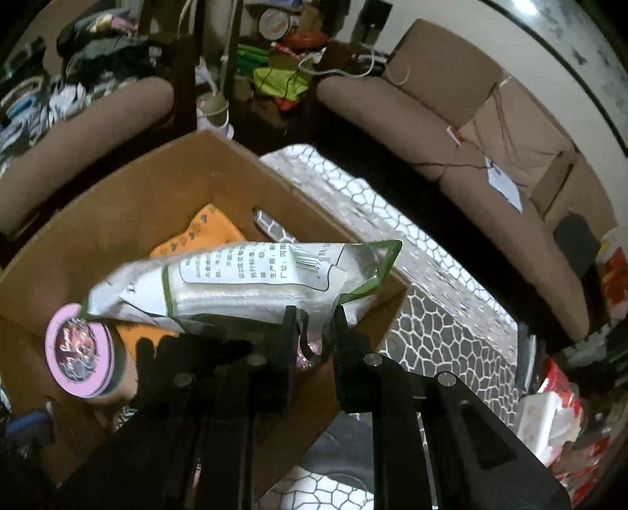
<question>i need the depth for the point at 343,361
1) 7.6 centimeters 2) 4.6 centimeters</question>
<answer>1)</answer>
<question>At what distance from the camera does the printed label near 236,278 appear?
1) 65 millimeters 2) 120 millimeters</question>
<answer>2)</answer>
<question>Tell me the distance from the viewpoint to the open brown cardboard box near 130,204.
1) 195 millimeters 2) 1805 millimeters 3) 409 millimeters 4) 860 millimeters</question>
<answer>1)</answer>
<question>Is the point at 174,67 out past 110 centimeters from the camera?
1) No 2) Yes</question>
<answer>1)</answer>
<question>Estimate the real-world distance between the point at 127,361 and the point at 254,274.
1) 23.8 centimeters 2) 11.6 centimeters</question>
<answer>1)</answer>
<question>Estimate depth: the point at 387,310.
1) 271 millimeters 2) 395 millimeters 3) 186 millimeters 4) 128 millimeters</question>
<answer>3)</answer>
